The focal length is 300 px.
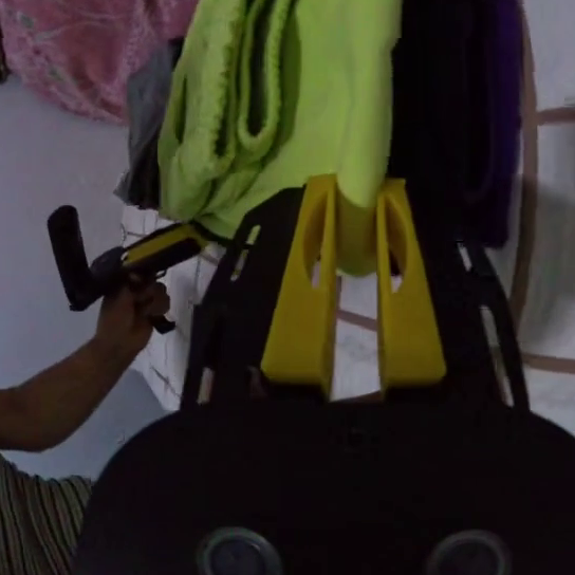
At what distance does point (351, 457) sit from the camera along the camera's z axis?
0.05 m

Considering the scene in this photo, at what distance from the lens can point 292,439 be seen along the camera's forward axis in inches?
2.09

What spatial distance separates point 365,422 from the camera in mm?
52

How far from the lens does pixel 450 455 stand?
1.76 inches

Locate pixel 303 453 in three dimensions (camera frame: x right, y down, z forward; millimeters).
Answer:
(2, 30, 51)

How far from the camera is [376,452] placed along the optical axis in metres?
0.05

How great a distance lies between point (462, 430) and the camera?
0.152 feet

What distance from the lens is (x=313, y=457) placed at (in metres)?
0.05

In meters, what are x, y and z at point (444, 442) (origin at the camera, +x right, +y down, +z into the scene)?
(0.026, 0.030, 0.046)

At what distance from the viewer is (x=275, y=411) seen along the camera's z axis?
5.7 centimetres

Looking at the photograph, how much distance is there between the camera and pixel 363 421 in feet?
0.17
